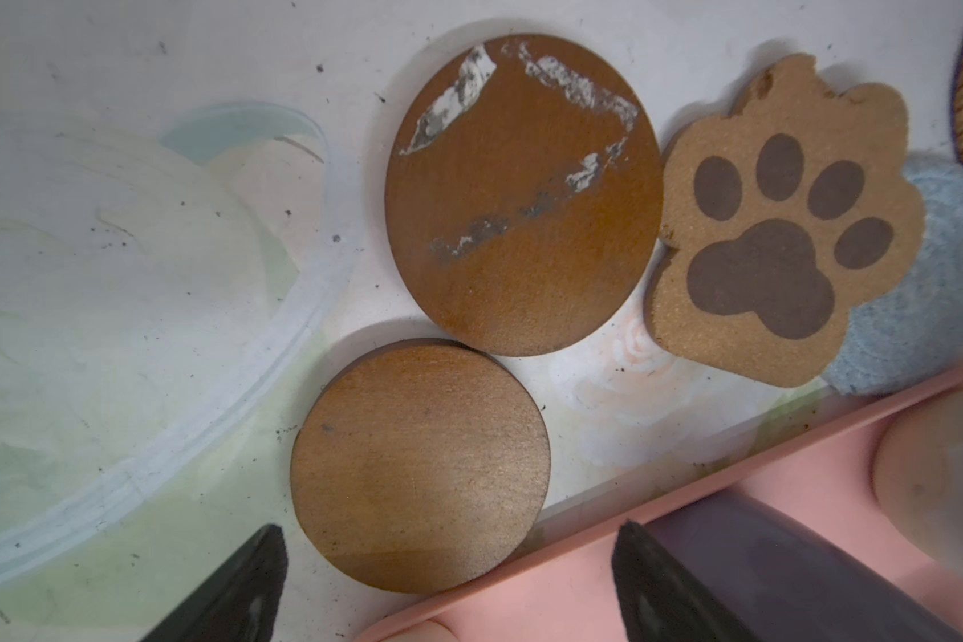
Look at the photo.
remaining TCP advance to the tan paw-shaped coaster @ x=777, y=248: 10.3 centimetres
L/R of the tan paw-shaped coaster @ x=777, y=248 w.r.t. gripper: right
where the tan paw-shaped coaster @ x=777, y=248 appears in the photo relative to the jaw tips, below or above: above
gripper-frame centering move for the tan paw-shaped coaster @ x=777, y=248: 14.2 centimetres right, 4.2 centimetres up
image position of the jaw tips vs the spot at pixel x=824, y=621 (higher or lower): higher
